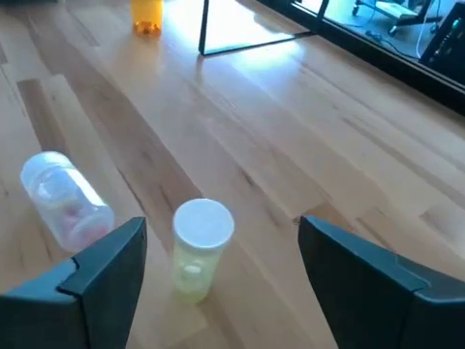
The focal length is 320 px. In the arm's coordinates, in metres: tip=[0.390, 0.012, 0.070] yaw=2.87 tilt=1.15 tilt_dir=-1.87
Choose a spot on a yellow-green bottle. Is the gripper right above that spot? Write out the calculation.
Yellow-green bottle: at (200, 246)
Going straight down, the gripper lands at: (207, 319)
Error right in the picture ≈ -0.008 m
Error up in the picture ≈ 0.006 m
Picture right, in the arm's axes = (cos(yaw), sin(yaw)) = (cos(2.87), sin(2.87)) = (-0.963, 0.268)
Picture up, in the arm's axes = (-sin(yaw), cos(yaw)) = (-0.268, -0.963)
Move = error right * picture right + error up * picture up = -0.008 * (-0.963, 0.268) + 0.006 * (-0.268, -0.963) = (0.006, -0.008) m
Target = tip + move = (0.390, 0.012) + (0.006, -0.008) = (0.396, 0.004) m
Distance to move = sqrt(0.006^2 + (-0.008)^2) = 0.010 m
Lined up (within 0.02 m)? 0.010 < 0.02, so yes
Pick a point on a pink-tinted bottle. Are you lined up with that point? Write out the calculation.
Pink-tinted bottle: at (66, 202)
Going straight down, the gripper lands at: (207, 319)
Error right in the picture ≈ -0.081 m
Error up in the picture ≈ 0.050 m
Picture right, in the arm's axes = (cos(yaw), sin(yaw)) = (cos(2.87), sin(2.87)) = (-0.963, 0.268)
Picture up, in the arm's axes = (-sin(yaw), cos(yaw)) = (-0.268, -0.963)
Move = error right * picture right + error up * picture up = -0.081 * (-0.963, 0.268) + 0.050 * (-0.268, -0.963) = (0.065, -0.070) m
Target = tip + move = (0.390, 0.012) + (0.065, -0.070) = (0.455, -0.058) m
Distance to move = sqrt(0.065^2 + (-0.070)^2) = 0.096 m
Lined up (within 0.02 m)? 0.096 >= 0.02, so no
